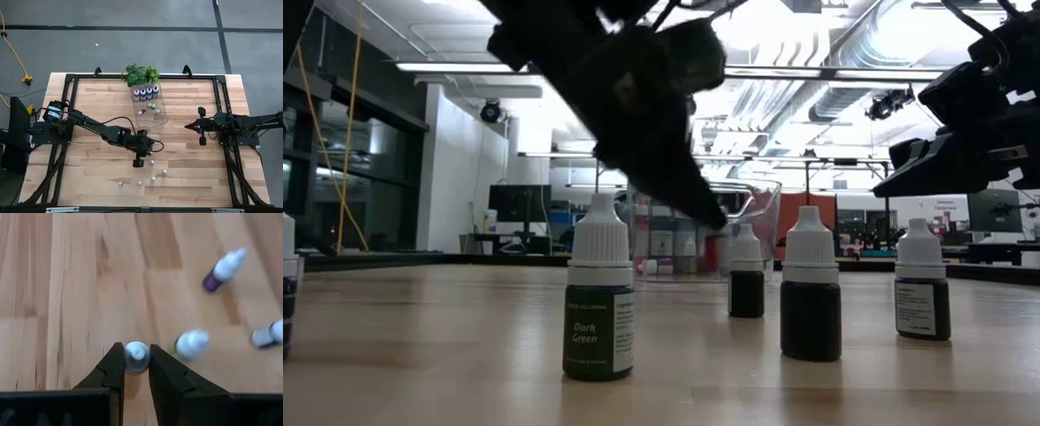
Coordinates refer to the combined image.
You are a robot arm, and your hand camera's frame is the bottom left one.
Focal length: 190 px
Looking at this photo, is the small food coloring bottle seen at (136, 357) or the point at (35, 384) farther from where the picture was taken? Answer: point at (35, 384)
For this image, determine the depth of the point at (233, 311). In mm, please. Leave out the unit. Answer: 190
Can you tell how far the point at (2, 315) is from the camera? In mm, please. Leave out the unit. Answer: 154
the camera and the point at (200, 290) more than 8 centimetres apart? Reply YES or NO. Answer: YES
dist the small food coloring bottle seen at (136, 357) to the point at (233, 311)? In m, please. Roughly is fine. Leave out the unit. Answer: 0.13
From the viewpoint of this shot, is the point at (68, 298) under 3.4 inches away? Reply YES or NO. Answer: NO
